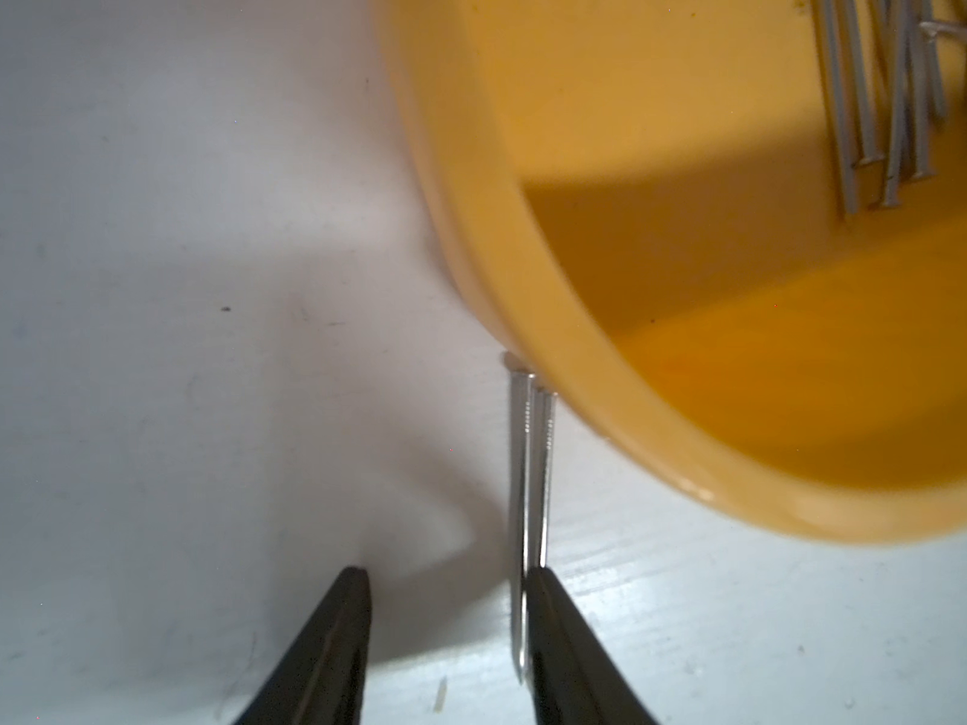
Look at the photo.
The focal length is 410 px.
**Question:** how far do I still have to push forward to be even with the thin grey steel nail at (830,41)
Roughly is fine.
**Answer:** approximately 7 centimeters

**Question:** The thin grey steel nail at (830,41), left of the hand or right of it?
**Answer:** right

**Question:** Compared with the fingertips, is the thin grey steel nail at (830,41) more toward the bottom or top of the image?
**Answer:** top

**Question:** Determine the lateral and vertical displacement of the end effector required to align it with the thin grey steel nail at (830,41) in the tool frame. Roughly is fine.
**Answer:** right 10 centimeters and up 11 centimeters

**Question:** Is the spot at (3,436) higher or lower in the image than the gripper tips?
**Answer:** higher

